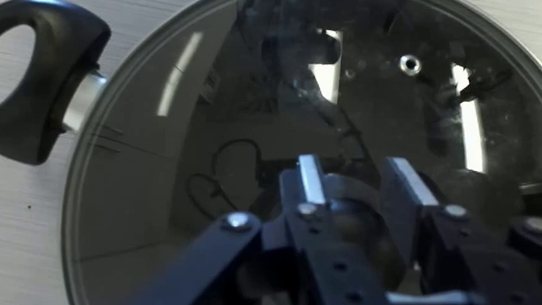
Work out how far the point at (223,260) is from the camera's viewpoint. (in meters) The depth is 0.106 m.
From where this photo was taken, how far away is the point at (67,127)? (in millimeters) 247 mm from the camera.
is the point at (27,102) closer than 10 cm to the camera No.
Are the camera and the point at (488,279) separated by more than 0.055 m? Yes.
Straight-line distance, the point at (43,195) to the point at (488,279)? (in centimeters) 31.3 cm or so.
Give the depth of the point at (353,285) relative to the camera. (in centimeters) The camera is 9.3 cm from the point at (353,285).
